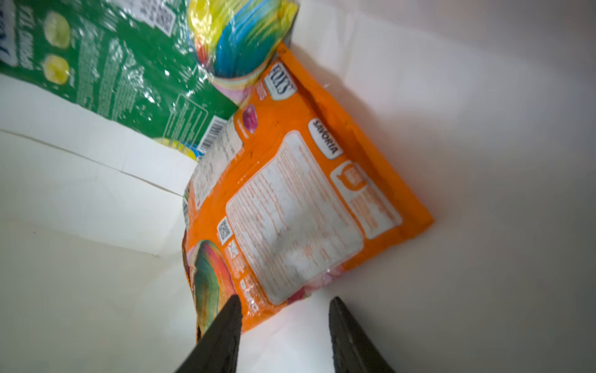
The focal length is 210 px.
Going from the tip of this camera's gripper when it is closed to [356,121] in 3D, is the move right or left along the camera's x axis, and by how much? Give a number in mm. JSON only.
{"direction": "right", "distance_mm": 36}

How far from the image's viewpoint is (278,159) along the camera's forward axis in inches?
4.40

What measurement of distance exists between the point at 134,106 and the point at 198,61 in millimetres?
65

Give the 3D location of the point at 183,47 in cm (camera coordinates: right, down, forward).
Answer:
(-6.6, -8.5, 13.5)

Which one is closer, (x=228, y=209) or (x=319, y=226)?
(x=319, y=226)

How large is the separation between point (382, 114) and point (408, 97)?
11 millimetres

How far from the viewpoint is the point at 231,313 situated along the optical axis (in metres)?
0.081

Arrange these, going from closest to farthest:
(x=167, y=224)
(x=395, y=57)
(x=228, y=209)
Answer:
(x=395, y=57) → (x=228, y=209) → (x=167, y=224)

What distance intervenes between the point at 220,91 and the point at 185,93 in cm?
2.8

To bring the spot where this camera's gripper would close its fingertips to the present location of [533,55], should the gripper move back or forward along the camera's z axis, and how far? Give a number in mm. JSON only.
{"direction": "back", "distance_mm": 27}

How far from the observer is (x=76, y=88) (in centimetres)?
14.8

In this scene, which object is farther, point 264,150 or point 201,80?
point 201,80

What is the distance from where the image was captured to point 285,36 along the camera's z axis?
13.0 centimetres

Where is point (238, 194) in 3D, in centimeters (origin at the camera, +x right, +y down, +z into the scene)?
(-3.0, 0.4, 13.1)

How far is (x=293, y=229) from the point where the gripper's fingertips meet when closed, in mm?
34

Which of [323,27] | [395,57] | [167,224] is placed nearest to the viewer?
[395,57]

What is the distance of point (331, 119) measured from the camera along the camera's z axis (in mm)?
98

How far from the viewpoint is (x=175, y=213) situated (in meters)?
0.234

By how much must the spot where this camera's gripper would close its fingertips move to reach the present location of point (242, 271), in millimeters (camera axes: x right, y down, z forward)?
(-25, -3, 33)

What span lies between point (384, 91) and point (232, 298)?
0.357ft

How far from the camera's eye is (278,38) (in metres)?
0.125

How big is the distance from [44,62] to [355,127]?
0.648 feet

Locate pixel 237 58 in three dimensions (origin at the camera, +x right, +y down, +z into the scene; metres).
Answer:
(-0.030, -0.075, 0.129)

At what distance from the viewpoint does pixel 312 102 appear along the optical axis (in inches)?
4.13

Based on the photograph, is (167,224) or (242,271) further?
(167,224)

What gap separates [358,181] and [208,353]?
7.9cm

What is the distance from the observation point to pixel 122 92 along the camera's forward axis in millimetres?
152
